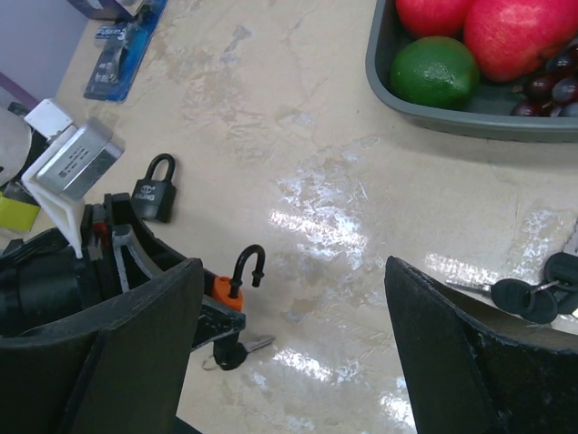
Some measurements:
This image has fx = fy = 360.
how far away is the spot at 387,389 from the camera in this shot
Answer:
Maybe 11.6 inches.
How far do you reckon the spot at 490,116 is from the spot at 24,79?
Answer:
Just about 27.1 inches.
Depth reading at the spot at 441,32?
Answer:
It's roughly 12.3 inches from the lens.
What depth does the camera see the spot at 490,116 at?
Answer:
I'd say 10.1 inches.
